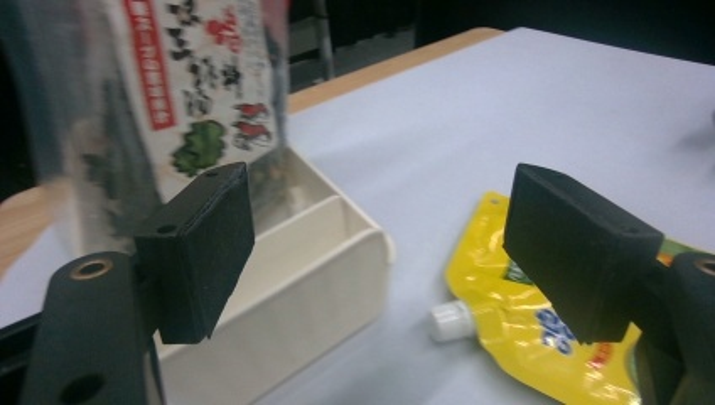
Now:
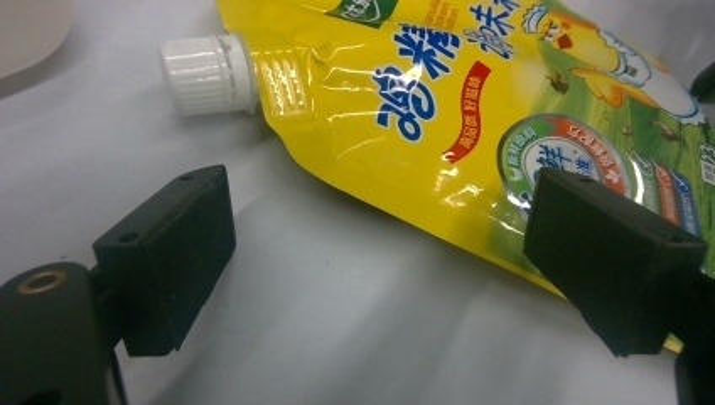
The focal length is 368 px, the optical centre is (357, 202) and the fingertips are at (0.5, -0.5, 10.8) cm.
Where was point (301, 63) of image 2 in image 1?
[495, 312]
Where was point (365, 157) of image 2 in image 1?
[539, 364]
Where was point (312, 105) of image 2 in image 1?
[505, 334]
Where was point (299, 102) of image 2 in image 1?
[498, 333]
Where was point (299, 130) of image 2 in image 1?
[499, 348]
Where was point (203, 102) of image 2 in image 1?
[450, 334]
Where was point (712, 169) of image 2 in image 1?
out of view
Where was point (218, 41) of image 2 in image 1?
[456, 305]
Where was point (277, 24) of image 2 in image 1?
[478, 287]
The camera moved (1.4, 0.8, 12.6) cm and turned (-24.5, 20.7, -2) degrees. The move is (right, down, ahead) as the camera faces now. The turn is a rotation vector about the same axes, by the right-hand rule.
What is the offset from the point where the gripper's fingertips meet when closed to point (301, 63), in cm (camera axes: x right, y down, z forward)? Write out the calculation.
In image 1: (495, 312)
Lens distortion: small
With the camera's turn undone = (495, 312) rotated by (24.5, -20.7, 2) degrees = (351, 150)
Parallax in y = 150 - 63 = 87 px
Pixels from centre = 150 - 202 = -52 px
Depth = (focal length * move down - pixels from centre * move ahead) / parallax = (368 * 0.8 - (-52) * 12.6) / 87 = (294.4 - (-655.2)) / 87 = 949.6 / 87 = 10.9 cm
Right of the camera = (x - centre x) * depth / focal length = (301 - 357) * 10.9 / 368 = -1.7 cm
Down from the camera = (y - centre y) * depth / focal length = (63 - 202) * 10.9 / 368 = -4.1 cm
Offset = (right, down, depth) - fingertips = (-1.7, -4.1, 10.9) - (0.5, -0.5, 10.8) = (-2.2, -3.6, 0.1) cm
Between the fingers? no
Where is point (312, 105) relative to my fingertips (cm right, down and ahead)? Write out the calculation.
In image 1: (505, 334)
Lens distortion: small
With the camera's turn undone = (505, 334) rotated by (24.5, -20.7, 2) degrees = (358, 169)
Parallax in y = 169 - 105 = 64 px
Pixels from centre = 169 - 202 = -33 px
Depth = (focal length * move down - pixels from centre * move ahead) / parallax = (368 * 0.8 - (-33) * 12.6) / 64 = (294.4 - (-415.8)) / 64 = 710.2 / 64 = 11.1 cm
Right of the camera = (x - centre x) * depth / focal length = (312 - 357) * 11.1 / 368 = -1.4 cm
Down from the camera = (y - centre y) * depth / focal length = (105 - 202) * 11.1 / 368 = -2.9 cm
Offset = (right, down, depth) - fingertips = (-1.4, -2.9, 11.1) - (0.5, -0.5, 10.8) = (-1.9, -2.4, 0.3) cm
Between the fingers? no
